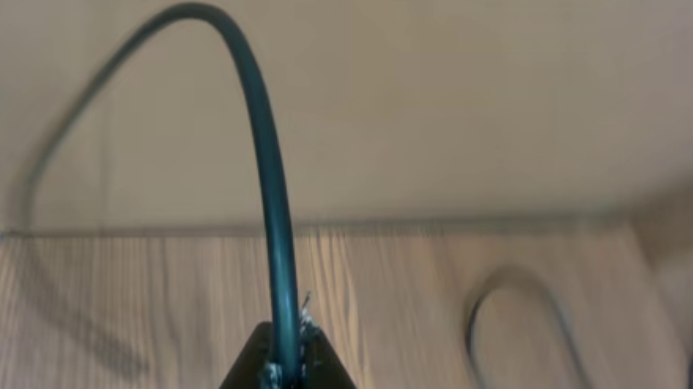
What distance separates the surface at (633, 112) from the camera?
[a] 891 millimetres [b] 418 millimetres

[b]

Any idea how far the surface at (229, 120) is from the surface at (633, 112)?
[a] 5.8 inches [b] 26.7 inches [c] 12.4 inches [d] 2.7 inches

[c]

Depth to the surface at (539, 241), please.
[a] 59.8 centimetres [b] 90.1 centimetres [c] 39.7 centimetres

[a]

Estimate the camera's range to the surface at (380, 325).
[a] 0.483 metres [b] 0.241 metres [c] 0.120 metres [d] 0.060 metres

[a]

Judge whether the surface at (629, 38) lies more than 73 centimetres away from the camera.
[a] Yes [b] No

[b]

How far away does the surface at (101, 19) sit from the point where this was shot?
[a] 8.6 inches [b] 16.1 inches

[a]

